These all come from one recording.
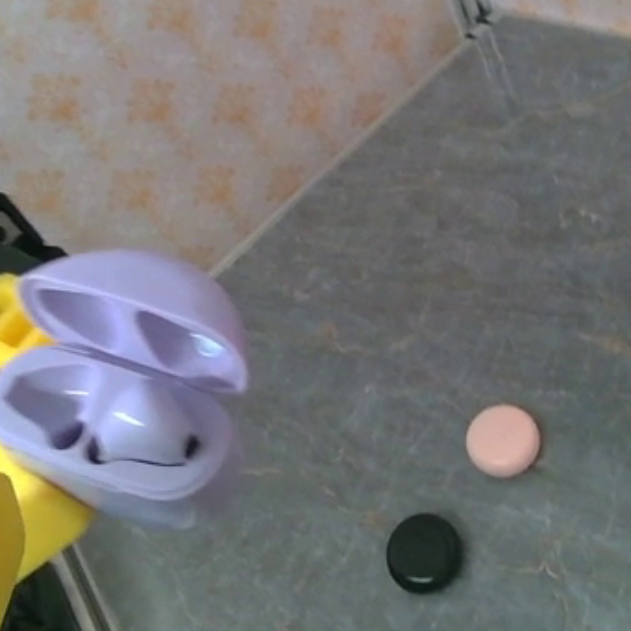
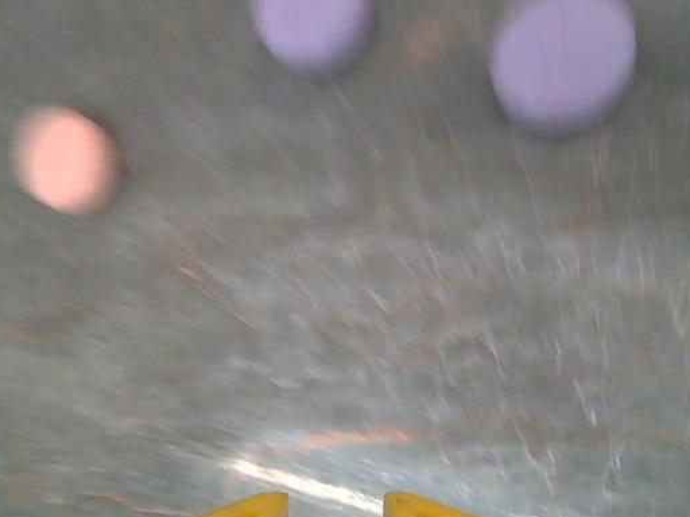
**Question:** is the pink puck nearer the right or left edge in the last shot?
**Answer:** Left.

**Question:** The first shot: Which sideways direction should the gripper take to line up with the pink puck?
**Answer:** Right.

